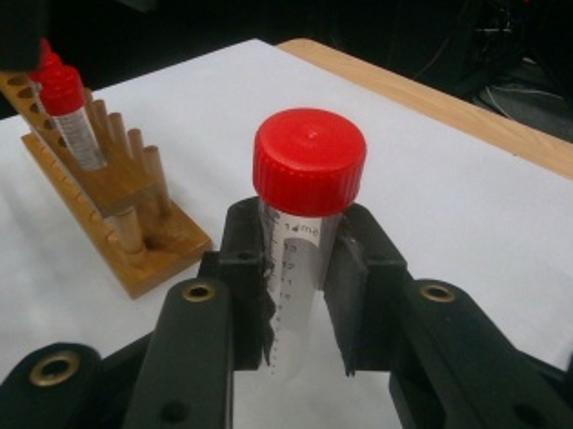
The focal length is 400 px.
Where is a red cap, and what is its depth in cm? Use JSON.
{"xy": [308, 142], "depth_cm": 6.2}
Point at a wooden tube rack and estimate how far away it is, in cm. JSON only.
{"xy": [150, 242], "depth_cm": 28.4}
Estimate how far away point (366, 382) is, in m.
0.221
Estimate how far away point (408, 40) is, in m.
1.418
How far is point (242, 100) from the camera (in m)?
0.462
